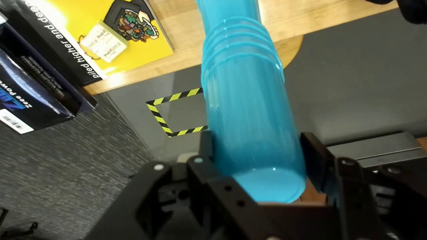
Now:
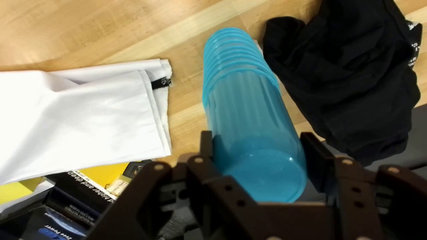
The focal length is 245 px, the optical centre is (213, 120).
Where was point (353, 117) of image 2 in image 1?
out of view
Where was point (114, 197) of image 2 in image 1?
[92, 62]
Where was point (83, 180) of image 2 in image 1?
[48, 22]
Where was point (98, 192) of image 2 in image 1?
[68, 47]
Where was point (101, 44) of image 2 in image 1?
out of view
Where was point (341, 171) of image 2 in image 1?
on the gripper
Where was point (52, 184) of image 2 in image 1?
[4, 19]
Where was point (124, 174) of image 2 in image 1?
[105, 22]
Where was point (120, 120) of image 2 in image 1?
out of view
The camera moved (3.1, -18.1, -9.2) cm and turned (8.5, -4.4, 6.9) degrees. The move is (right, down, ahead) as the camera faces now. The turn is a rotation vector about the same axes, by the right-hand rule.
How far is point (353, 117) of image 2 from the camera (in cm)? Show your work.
In image 1: out of view, so can't triangulate
Depth ≈ 29.4 cm
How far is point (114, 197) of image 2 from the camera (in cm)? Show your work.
In image 1: (92, 62)
Lens distortion: small
With the camera's turn undone = (92, 62) rotated by (-8.5, 4.4, -6.9) degrees = (113, 114)
Parallax in y = 114 - 197 = -83 px
Pixels from centre = 114 - 120 = -6 px
Depth = (focal length * move down - pixels from centre * move ahead) / parallax = (245 * (-18.1) - (-6) * (-9.2)) / (-83) = (-4434.5 - 55.2) / (-83) = -4489.7 / (-83) = 54.1 cm
